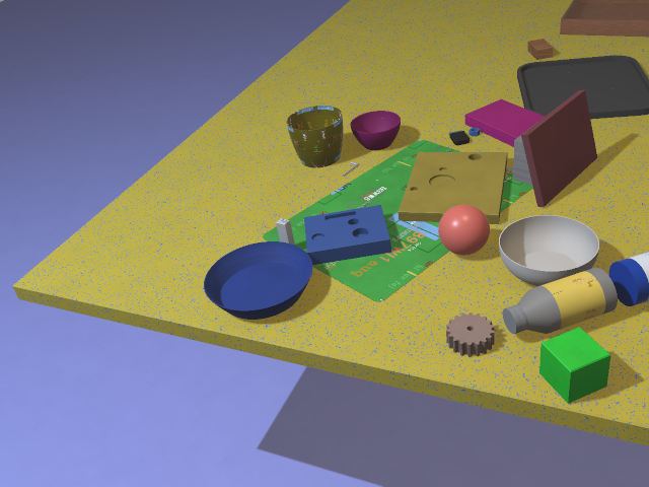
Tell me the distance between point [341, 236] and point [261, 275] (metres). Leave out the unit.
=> 0.123
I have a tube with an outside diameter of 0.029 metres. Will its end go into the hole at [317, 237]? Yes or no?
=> No
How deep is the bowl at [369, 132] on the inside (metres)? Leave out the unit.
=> 0.039
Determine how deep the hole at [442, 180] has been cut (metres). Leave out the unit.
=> 0.004
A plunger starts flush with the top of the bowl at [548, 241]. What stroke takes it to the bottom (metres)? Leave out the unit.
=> 0.041
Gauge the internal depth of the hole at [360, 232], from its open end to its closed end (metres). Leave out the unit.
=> 0.010
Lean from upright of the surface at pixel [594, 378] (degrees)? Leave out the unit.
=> 0
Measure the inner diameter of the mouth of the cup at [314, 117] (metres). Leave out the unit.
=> 0.091
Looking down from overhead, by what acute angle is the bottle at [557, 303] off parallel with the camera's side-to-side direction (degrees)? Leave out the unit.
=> 18
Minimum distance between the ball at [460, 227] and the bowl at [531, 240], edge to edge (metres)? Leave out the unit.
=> 0.019
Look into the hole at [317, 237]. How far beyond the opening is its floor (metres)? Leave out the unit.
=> 0.004
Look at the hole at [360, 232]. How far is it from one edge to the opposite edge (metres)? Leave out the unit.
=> 0.023
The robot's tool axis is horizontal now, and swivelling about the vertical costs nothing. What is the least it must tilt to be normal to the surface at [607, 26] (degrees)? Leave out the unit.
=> 0
